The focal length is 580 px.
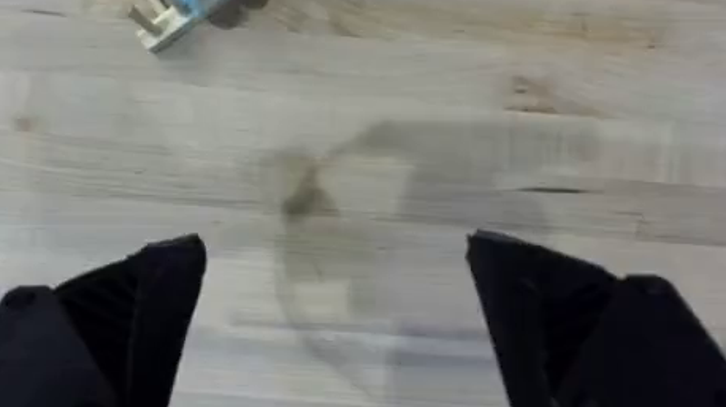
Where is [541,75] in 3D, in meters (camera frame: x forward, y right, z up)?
(0.446, 0.134, 0.097)

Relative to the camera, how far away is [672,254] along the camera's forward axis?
18.06 inches

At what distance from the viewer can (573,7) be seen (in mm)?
445

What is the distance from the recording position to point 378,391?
1.478 feet

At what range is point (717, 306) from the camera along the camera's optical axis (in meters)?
0.463

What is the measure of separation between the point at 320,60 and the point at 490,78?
12.8 centimetres

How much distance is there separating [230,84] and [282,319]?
183 millimetres

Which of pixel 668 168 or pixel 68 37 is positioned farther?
pixel 668 168

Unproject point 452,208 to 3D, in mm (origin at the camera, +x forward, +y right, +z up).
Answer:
(447, 68, -4)

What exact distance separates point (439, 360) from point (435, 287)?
5.7cm

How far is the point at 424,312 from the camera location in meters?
0.450

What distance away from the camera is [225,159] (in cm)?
43.5

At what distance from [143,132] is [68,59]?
7.7 centimetres

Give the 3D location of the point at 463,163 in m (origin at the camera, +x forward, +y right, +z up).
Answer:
(0.446, 0.076, 0.030)

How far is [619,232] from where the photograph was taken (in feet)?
1.494

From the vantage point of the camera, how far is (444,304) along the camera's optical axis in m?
0.450

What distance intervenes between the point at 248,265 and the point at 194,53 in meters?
0.165

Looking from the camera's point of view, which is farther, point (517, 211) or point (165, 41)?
point (517, 211)

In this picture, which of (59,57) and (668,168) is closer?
(59,57)

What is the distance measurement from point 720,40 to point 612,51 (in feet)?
0.269

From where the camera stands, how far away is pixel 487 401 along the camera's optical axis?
456 millimetres
